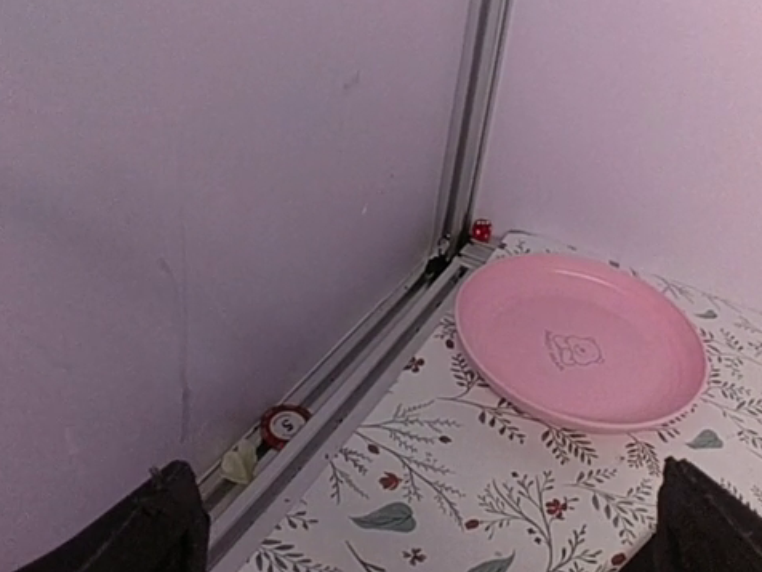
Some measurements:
The pink plate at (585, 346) has a depth from the camera of 16 in.
To reach the pink plate, the hand has to go right.
